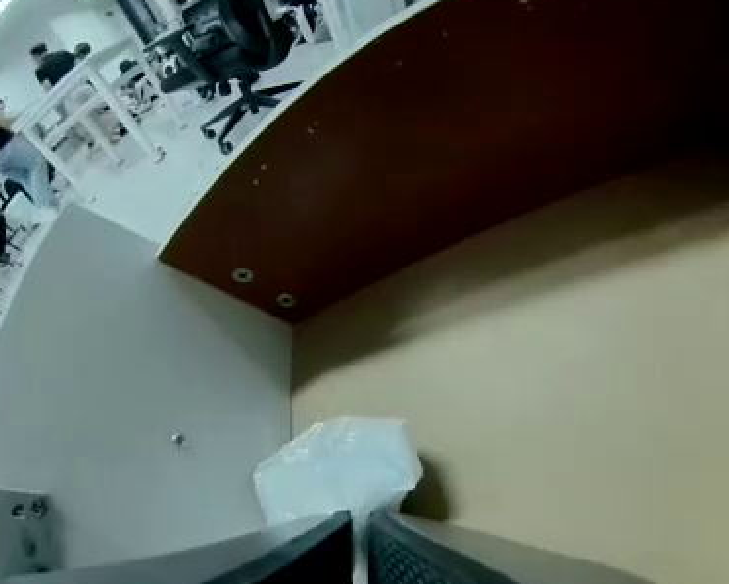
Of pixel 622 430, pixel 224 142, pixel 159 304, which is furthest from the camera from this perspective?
pixel 224 142

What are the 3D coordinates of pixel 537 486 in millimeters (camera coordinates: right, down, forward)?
(75, 77, 95)

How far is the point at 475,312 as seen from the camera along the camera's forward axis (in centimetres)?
14.6

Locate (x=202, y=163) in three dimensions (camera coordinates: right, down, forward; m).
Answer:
(-0.855, -0.731, 1.494)

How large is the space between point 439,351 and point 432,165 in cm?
8.9

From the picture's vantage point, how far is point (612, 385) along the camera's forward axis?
0.324 ft

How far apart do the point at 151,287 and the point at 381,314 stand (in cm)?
12.9

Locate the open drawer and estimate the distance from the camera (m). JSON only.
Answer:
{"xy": [610, 369], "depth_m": 0.102}

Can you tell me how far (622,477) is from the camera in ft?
0.26

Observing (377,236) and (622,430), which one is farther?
(377,236)

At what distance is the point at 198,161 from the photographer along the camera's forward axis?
1.52 m

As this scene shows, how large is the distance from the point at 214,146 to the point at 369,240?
5.987 ft

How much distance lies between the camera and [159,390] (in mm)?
119

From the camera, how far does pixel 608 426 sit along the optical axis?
0.09 m

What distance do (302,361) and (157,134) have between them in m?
2.79

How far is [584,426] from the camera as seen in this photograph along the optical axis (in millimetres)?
97

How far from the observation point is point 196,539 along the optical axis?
94mm

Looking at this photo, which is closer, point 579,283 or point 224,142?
point 579,283
